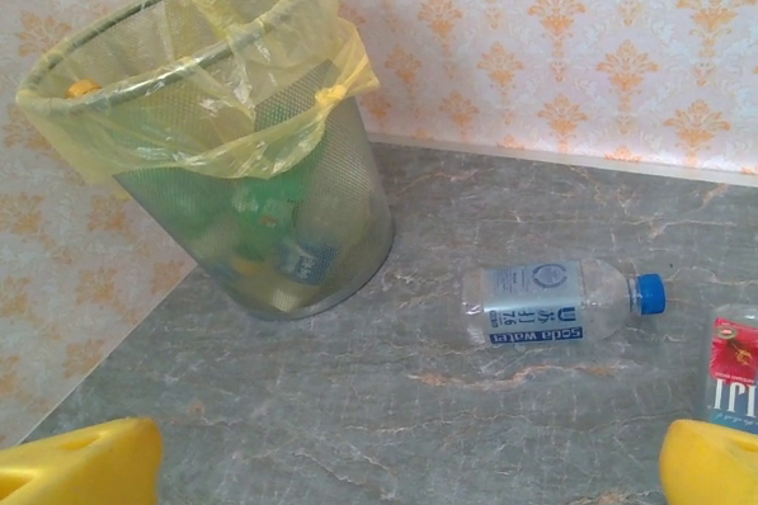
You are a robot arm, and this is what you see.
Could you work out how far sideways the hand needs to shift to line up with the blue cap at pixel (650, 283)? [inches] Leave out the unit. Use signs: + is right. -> 7
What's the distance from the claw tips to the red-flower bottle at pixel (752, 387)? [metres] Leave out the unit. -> 0.31
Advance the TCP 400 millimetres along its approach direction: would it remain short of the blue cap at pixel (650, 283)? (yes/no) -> no
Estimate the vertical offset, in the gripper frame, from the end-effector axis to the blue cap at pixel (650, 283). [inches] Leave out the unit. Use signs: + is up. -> -5
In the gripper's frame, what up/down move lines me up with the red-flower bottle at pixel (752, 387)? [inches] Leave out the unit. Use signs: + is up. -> -5
